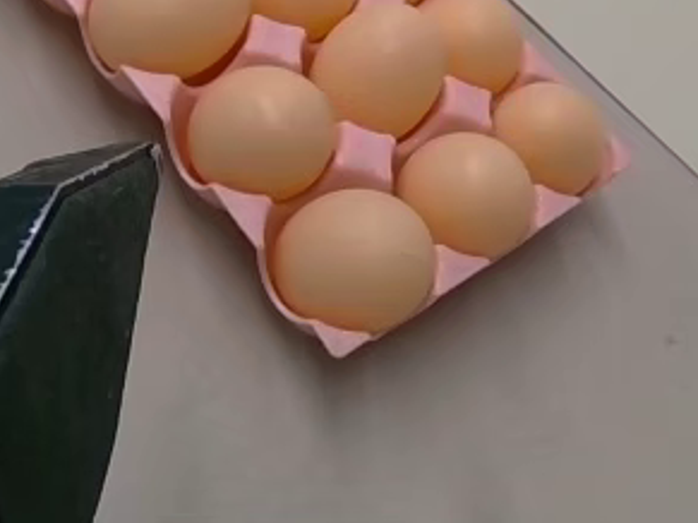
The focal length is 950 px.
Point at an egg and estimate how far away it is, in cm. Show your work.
Pixel: (356, 260)
Edges: (272, 261), (435, 261)
Apparent size = 435 - 272 = 163 px
Physical size: about 4.3 cm
Depth = focal length * physical size / apparent size = 950 * 4.3 / 163 = 25.1 cm
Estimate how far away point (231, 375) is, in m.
0.252
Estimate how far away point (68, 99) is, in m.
0.297
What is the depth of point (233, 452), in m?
0.237
